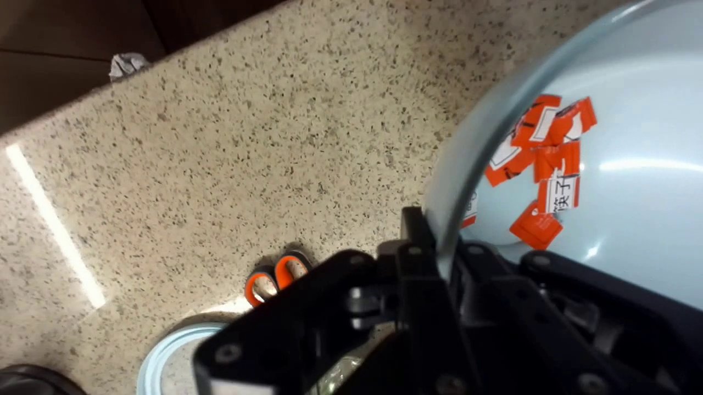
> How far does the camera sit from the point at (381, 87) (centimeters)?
around 33.4 centimeters
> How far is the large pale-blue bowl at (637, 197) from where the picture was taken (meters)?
around 0.198 meters
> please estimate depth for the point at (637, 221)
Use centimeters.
around 20.1 centimeters
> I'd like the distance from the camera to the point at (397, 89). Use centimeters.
around 33.3 centimeters
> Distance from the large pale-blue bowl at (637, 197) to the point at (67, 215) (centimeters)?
around 47.3 centimeters
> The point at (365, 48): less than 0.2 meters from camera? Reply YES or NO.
NO
